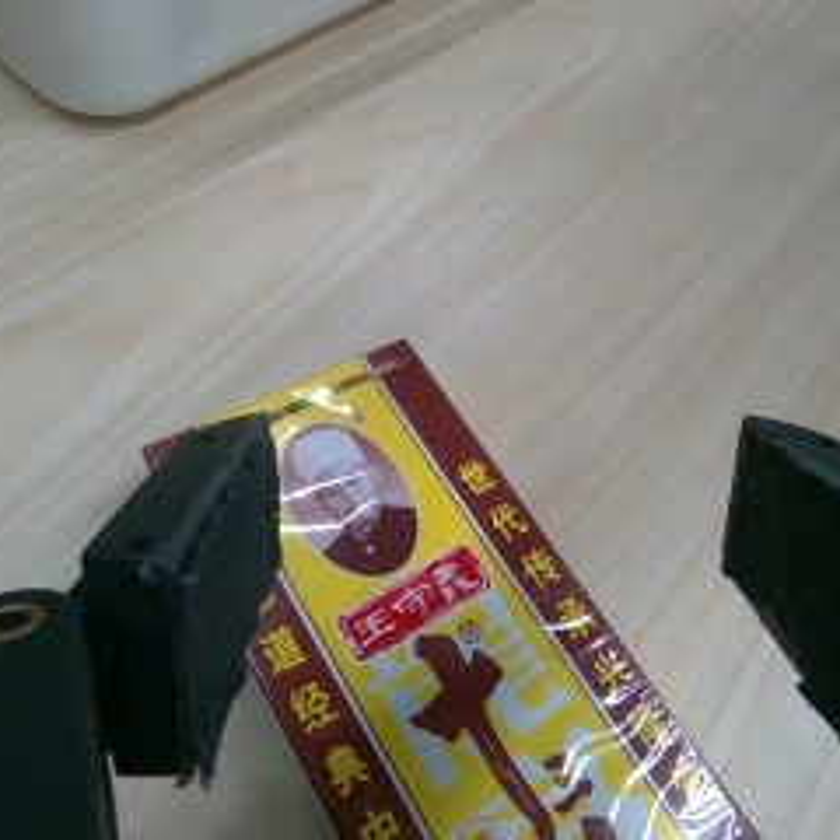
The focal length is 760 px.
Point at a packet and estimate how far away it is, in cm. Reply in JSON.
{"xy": [477, 719], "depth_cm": 12.5}
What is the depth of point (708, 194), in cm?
24.2
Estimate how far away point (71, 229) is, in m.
0.193
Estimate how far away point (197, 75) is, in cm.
21.5
